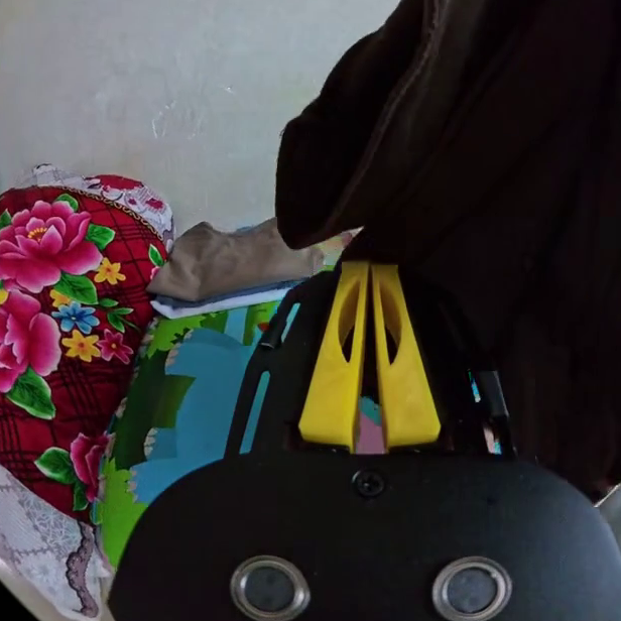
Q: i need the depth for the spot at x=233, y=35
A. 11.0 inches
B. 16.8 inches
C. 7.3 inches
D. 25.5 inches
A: D. 25.5 inches
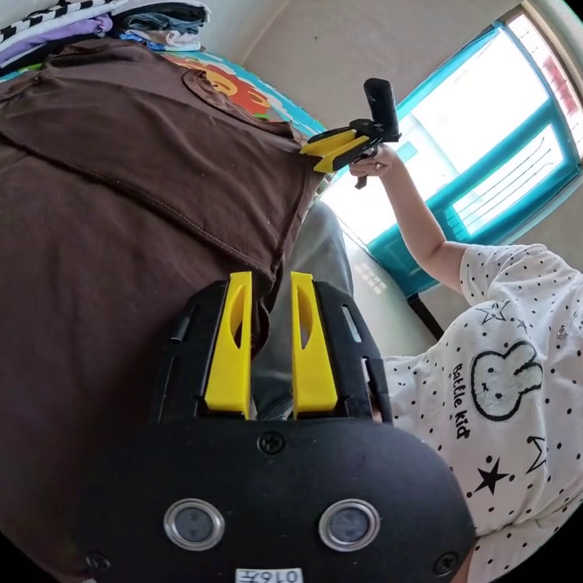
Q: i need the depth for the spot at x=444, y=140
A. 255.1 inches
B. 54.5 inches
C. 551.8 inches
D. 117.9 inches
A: B. 54.5 inches
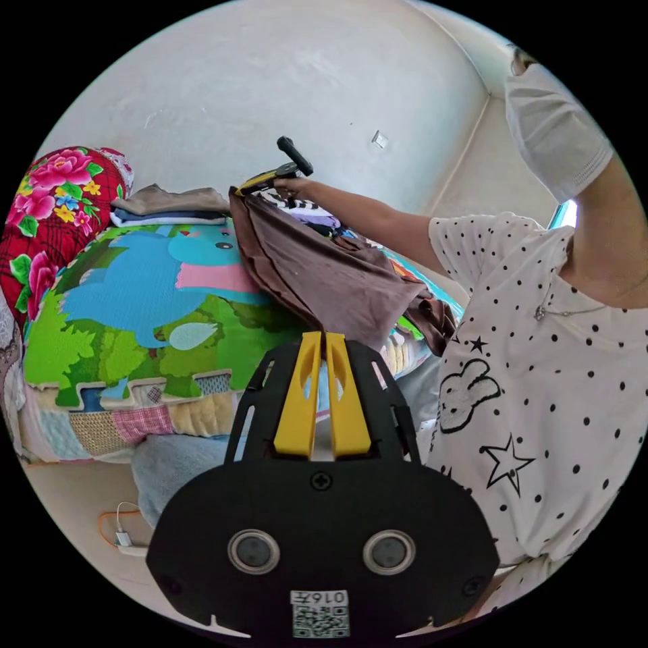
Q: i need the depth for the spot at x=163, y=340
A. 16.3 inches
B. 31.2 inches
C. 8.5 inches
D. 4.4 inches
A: C. 8.5 inches
